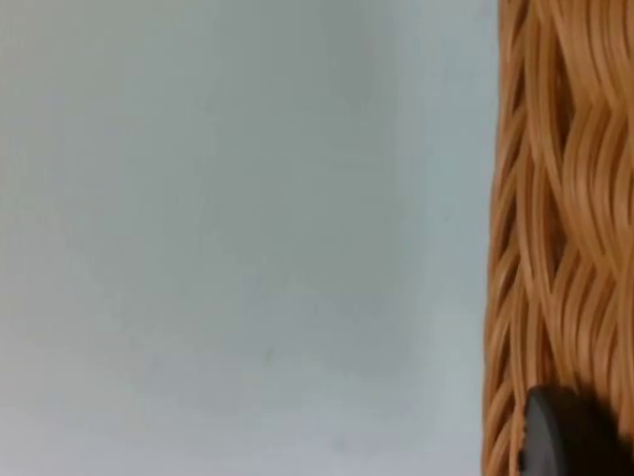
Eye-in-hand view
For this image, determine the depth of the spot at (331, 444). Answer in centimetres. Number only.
38.1
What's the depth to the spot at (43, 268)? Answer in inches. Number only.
13.3
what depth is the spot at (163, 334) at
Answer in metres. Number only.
0.355
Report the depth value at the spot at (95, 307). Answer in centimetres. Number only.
34.6
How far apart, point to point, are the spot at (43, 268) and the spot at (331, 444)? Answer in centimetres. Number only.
16.3
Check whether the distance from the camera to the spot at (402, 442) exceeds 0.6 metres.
no
